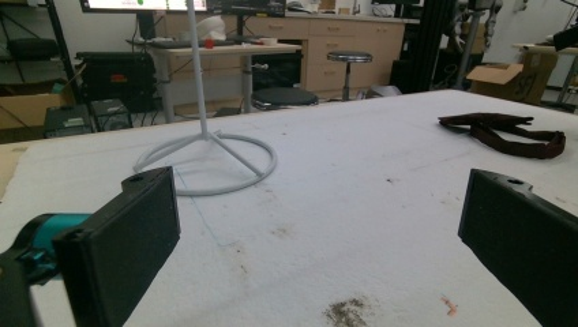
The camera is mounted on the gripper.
please estimate depth for point (318, 101)
Answer in centimeters.
Answer: 139.5 centimetres.
Depth to point (237, 314), please. Answer in centimeters.
Answer: 15.2 centimetres.
Find the depth of point (220, 262). Answer in centimeters.
Answer: 18.3 centimetres.
Can you tell how far point (236, 247) is from the camera? Answer in centimeters.
Answer: 19.6 centimetres.
How much distance separates the camera from point (336, 52)? Answer in centimeters.
Answer: 216.7 centimetres.
I want to know how far point (236, 247) is from point (237, 314). Answer in centimeters.
Answer: 5.0 centimetres.
